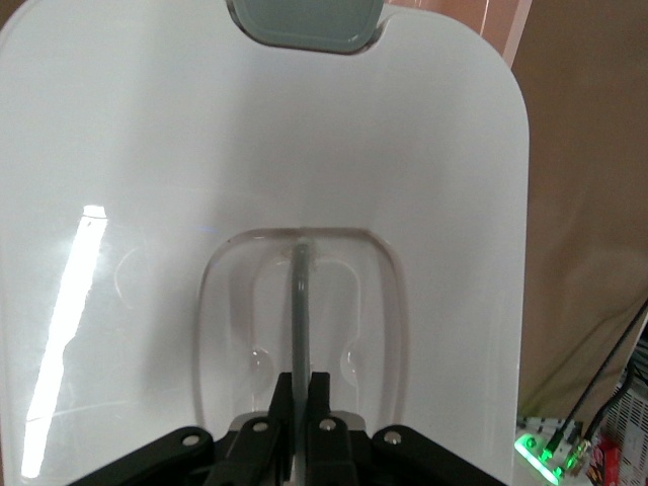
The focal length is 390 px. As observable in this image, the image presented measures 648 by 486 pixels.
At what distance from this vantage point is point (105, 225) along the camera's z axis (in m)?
0.163

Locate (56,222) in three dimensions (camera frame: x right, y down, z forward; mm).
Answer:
(-108, -10, 155)

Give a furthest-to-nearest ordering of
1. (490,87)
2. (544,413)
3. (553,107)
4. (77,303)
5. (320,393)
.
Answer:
(544,413) → (553,107) → (490,87) → (77,303) → (320,393)

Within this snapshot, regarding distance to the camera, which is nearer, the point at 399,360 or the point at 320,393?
the point at 320,393

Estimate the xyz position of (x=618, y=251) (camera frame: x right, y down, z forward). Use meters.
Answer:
(0.452, 0.007, 0.604)

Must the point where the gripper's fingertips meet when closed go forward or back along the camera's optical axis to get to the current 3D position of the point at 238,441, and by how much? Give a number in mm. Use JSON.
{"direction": "back", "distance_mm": 55}

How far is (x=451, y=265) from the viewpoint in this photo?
0.649ft

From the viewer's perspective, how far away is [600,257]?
23.48 inches

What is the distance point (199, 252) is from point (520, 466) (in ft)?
2.147

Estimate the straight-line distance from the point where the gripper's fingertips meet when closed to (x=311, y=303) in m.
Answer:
0.042

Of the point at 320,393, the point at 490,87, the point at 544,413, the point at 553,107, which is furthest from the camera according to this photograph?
the point at 544,413

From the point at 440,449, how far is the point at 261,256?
11.0cm

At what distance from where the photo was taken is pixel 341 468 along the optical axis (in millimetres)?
91

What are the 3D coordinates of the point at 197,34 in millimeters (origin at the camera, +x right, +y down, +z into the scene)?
(-54, -89, 164)

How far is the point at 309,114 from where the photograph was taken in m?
0.178

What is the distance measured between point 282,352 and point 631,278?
2.250 ft

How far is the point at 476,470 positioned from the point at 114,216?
0.159 m

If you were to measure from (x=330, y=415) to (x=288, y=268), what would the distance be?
76mm

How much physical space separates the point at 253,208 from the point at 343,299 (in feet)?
0.200

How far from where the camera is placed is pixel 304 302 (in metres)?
0.166

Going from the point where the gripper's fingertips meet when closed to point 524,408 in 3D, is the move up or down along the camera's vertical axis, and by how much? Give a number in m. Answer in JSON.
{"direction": "down", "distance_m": 0.214}

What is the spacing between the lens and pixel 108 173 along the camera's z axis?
0.162m

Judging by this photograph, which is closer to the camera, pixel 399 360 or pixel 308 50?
pixel 308 50

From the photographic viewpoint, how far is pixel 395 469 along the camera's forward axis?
0.102m

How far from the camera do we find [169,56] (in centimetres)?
16.3

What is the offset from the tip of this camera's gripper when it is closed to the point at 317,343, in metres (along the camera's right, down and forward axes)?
(0.006, -0.016, 0.023)

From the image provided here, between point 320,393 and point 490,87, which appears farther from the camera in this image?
point 490,87
